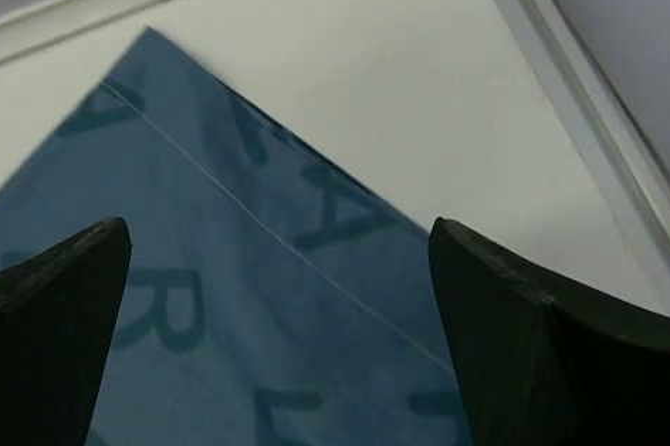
Input: Is the cloth @ (253, 308) beyond where the jaws end up after a 1 inch advance along their pointing direction? Write 1 for yes and 0 for no.
Output: 1
Input: If you want to line up with the cloth @ (253, 308), is it a left or a right move?
Output: left
